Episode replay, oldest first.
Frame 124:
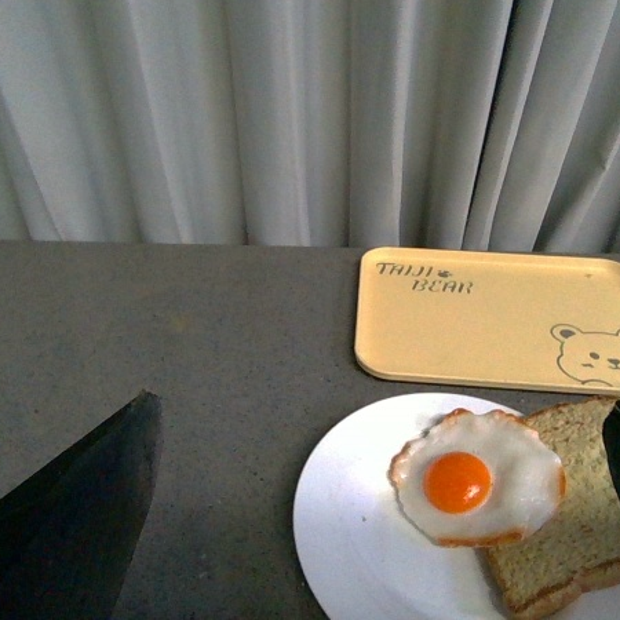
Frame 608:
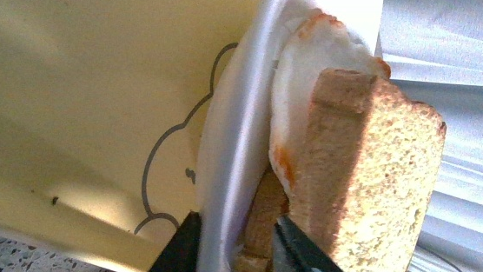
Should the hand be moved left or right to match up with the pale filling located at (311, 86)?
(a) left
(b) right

b

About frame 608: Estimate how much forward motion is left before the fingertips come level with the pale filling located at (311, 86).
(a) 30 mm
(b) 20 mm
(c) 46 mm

a

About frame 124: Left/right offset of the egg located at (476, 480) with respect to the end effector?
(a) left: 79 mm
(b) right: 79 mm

b

